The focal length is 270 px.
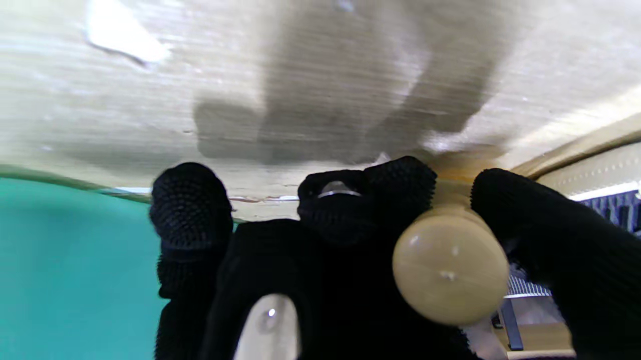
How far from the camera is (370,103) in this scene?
7.6 cm

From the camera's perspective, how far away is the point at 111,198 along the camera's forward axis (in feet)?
0.39

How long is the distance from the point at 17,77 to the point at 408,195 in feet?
0.30

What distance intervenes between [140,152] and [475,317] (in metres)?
0.10

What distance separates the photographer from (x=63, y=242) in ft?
0.33

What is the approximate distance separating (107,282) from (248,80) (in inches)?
4.11

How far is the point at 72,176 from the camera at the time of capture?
3.99 inches

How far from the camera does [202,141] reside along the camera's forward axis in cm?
8.6

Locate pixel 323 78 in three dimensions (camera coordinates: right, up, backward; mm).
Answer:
(-1, 24, -65)

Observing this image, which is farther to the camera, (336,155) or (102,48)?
(336,155)

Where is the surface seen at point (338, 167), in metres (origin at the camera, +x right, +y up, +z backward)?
(0.005, 0.004, -0.116)

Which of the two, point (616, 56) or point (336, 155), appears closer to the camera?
point (616, 56)

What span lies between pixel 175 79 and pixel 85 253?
0.291ft

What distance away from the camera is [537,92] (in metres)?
0.08

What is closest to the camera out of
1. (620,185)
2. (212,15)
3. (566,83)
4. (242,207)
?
(212,15)

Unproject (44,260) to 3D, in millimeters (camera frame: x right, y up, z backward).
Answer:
(-99, -29, -94)

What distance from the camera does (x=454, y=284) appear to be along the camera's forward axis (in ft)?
0.18

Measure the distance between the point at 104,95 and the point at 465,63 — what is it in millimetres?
85

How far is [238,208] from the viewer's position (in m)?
0.16

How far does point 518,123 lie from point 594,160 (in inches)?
2.47

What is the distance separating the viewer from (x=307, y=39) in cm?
5.4

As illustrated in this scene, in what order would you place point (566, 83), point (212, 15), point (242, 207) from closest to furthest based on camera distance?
1. point (212, 15)
2. point (566, 83)
3. point (242, 207)

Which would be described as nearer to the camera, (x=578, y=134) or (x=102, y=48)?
(x=102, y=48)
